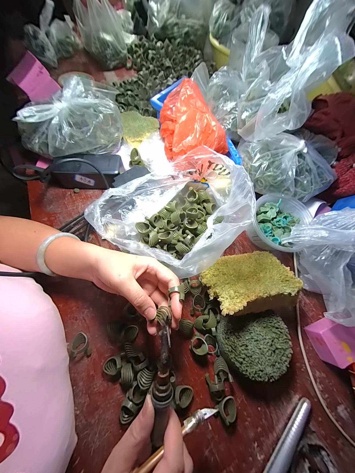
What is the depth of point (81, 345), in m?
0.22
